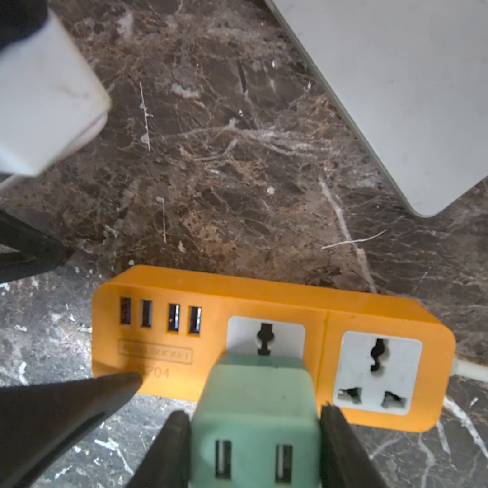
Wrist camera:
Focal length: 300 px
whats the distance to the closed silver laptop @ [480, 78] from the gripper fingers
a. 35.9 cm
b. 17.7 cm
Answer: b
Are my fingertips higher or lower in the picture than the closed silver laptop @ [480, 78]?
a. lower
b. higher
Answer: a
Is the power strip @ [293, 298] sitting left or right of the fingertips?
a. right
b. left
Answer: a
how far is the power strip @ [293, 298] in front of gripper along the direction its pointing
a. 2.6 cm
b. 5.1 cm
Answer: b
